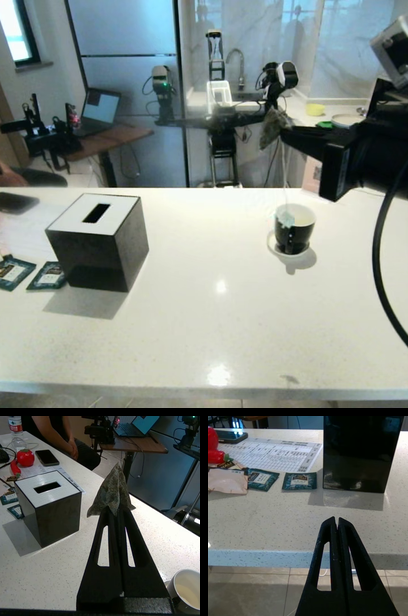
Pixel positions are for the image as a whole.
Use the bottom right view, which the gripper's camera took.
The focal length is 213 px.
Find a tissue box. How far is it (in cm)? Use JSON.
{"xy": [360, 452], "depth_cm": 40.4}
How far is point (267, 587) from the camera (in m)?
1.374
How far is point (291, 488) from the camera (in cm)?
46.1
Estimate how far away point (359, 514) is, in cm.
40.4
